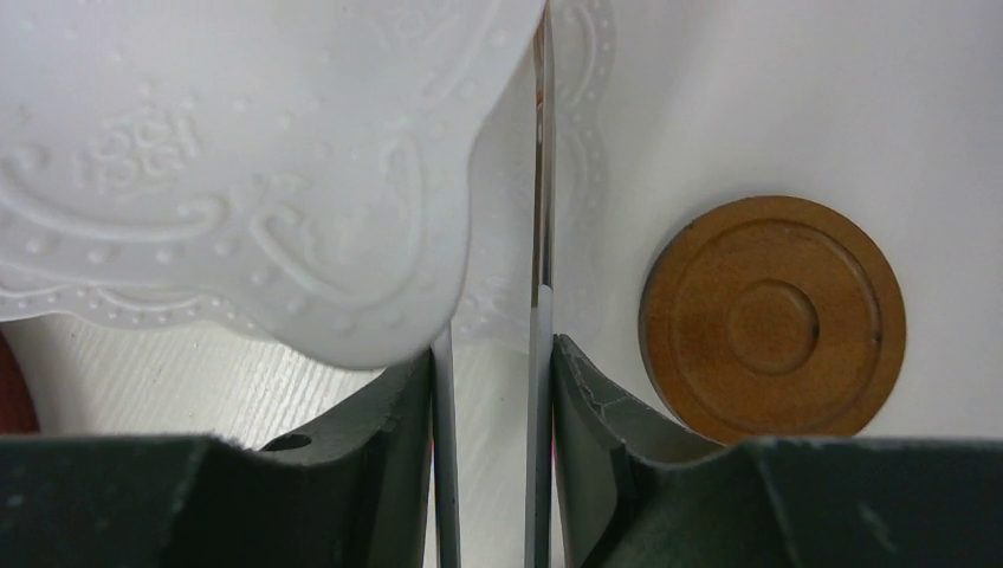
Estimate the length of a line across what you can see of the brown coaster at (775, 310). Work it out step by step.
True size ~ 11.1 cm
Edges: (640, 326), (904, 309)
Apparent size = sqrt((904 - 640)**2 + (326 - 309)**2) = 265 px
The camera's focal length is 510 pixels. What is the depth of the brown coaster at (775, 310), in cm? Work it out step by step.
Depth = focal length * true size / apparent size = 510 * 11.1 / 265 = 21.4 cm
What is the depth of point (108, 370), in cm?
21.0
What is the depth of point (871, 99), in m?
0.22
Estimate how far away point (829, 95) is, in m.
0.22
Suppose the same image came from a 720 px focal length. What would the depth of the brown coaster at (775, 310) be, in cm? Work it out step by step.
Depth = focal length * true size / apparent size = 720 * 11.1 / 265 = 30.2 cm
